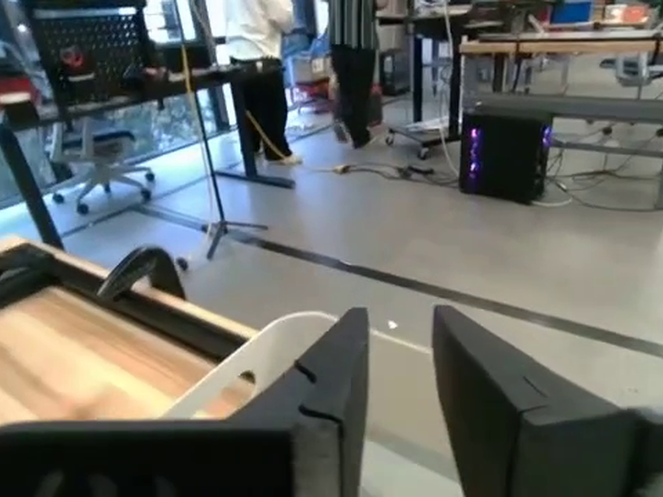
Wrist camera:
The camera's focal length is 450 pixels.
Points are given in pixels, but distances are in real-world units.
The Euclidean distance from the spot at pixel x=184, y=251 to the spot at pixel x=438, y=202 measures 1.47 m.
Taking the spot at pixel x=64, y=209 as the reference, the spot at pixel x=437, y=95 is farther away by 0.87 m.
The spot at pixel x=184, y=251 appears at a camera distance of 2.40 m.
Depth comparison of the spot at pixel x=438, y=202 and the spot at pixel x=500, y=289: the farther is the spot at pixel x=438, y=202.
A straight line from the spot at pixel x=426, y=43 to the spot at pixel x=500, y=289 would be 2.56 m long.
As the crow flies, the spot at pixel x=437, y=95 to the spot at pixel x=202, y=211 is 2.34 m.
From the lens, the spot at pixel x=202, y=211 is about 2.85 m away.
